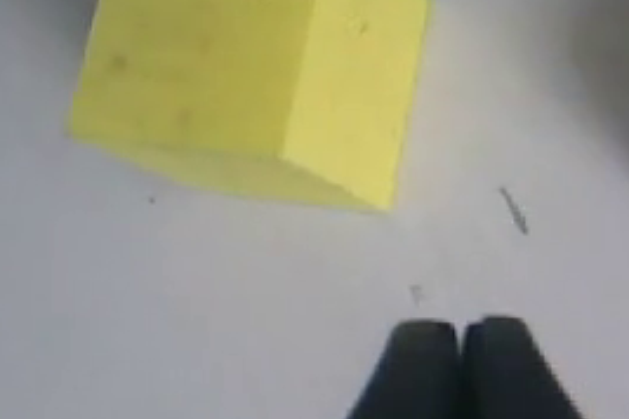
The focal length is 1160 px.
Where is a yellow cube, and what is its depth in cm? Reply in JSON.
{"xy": [257, 34], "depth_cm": 26.5}
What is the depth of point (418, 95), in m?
0.316
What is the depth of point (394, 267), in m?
0.303
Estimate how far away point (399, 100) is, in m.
0.308
